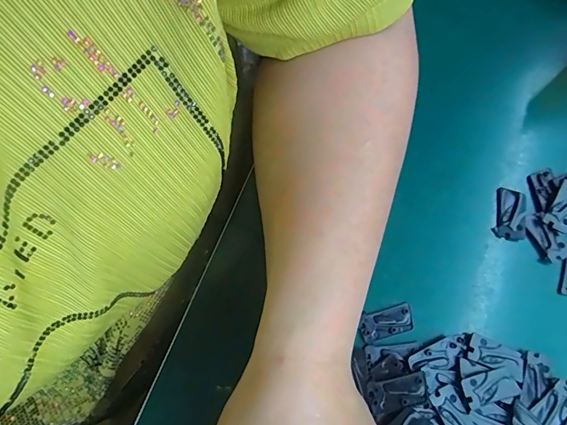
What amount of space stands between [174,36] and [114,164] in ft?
0.178

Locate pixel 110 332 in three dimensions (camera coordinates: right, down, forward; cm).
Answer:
(-11.8, 8.2, 27.1)

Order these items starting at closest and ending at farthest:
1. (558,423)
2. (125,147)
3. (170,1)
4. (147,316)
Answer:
(170,1) → (125,147) → (558,423) → (147,316)

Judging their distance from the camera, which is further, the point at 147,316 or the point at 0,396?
the point at 147,316

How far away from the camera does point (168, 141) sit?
6.59 inches

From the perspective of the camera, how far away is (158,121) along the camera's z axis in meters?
0.162

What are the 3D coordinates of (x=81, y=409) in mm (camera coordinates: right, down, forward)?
(-149, 145, 293)

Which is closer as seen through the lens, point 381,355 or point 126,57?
point 126,57

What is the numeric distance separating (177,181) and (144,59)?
2.06 inches

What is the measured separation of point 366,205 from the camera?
20.2 centimetres

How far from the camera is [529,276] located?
0.857 feet

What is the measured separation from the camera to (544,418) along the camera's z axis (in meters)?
0.233

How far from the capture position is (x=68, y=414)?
0.954 ft

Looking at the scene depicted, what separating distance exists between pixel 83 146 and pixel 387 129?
0.477ft

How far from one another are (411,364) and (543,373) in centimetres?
7.9

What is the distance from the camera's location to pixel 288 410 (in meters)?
0.169

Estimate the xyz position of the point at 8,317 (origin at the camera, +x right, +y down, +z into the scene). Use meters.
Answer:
(-0.103, 0.039, 0.149)

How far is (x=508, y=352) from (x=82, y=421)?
29.7 centimetres

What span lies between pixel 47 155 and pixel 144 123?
37 millimetres

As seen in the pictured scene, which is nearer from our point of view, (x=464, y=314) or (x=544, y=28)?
(x=464, y=314)

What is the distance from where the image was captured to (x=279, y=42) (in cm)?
20.2

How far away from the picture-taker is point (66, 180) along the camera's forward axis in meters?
0.152

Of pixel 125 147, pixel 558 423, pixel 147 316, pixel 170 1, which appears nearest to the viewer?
pixel 170 1
